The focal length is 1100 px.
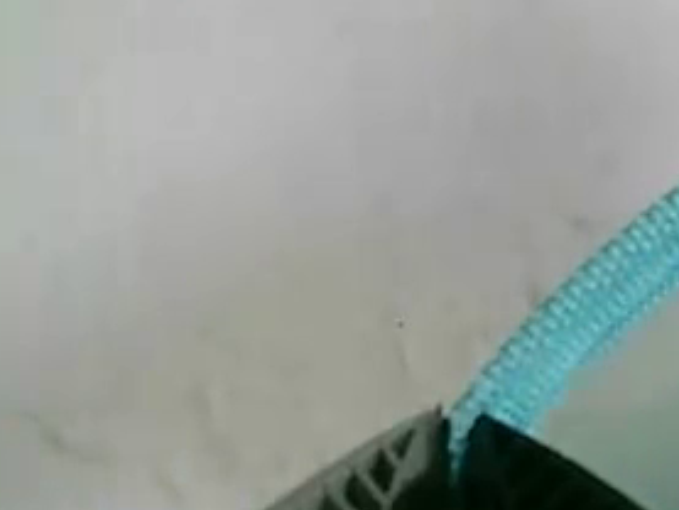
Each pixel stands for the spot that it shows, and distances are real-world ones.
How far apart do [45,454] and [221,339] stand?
57 mm

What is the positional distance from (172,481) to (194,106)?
114 millimetres

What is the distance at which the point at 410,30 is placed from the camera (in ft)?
1.143

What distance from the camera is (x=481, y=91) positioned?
338 mm

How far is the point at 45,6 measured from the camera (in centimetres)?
37.4

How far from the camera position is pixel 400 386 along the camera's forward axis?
317 mm

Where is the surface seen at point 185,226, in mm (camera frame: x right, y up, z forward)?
(-46, 9, 343)

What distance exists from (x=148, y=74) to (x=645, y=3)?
15.9cm

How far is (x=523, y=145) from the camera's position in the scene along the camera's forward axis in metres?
0.331

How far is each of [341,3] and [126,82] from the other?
72mm

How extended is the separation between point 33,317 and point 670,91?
0.202m

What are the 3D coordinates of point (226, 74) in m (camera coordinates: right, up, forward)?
(-0.035, 0.057, 0.356)

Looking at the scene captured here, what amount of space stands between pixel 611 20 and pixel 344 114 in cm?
8.9

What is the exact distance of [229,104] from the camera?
352 mm

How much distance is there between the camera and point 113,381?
33.4 centimetres

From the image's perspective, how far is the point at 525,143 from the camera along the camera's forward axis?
1.085 feet

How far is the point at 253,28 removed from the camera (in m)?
0.358

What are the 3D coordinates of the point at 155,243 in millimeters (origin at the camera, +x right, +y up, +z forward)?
(-54, 3, 344)
